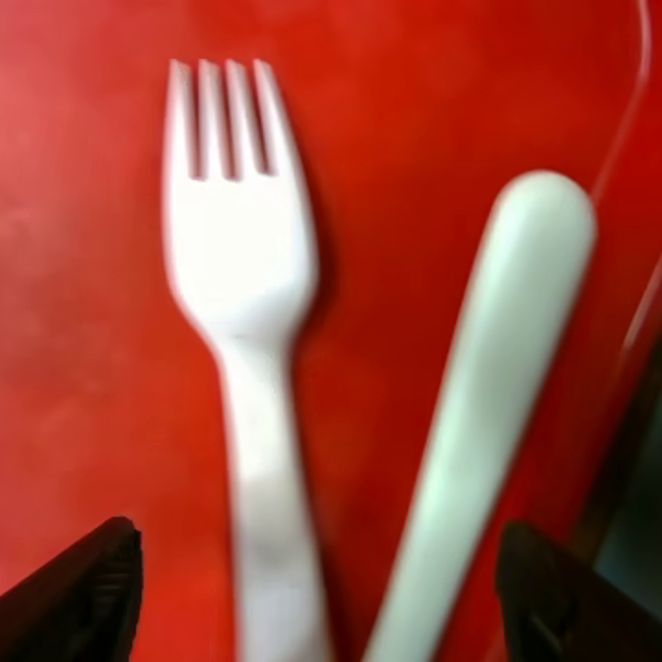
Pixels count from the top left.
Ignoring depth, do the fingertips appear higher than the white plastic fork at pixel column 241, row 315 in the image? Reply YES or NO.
NO
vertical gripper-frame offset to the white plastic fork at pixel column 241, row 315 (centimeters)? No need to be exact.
up: 3
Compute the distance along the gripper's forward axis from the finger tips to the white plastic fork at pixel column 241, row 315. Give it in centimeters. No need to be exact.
3
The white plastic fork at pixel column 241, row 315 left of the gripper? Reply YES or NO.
YES
